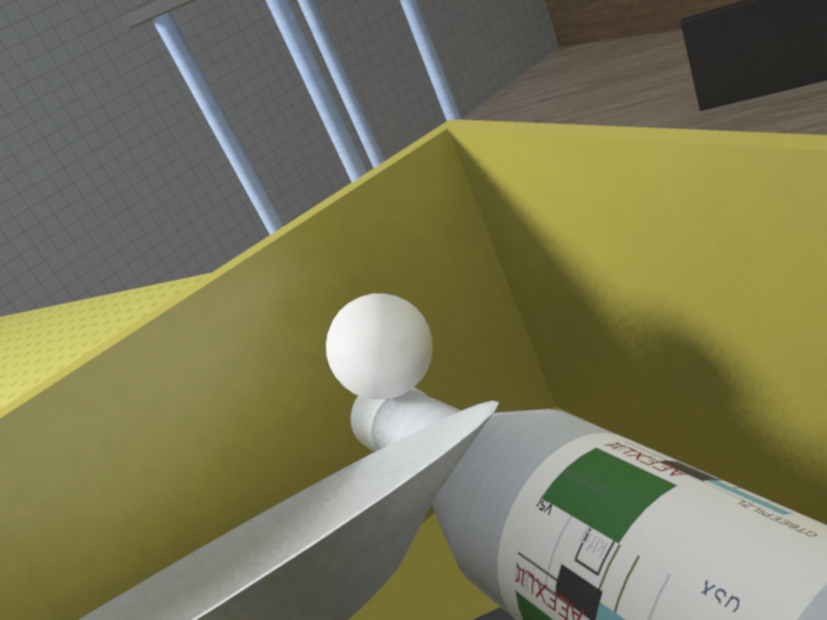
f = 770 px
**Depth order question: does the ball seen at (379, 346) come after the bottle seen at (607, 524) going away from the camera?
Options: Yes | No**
Yes

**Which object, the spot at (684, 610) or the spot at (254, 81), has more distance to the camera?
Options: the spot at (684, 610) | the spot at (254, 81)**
the spot at (254, 81)

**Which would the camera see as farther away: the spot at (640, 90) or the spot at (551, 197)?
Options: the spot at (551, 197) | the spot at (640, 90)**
the spot at (640, 90)

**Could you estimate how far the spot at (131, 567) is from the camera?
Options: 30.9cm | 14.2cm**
30.9cm

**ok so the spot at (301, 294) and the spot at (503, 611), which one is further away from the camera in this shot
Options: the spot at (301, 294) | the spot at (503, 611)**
the spot at (301, 294)

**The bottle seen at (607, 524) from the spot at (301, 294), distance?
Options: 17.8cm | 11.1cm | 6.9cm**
17.8cm

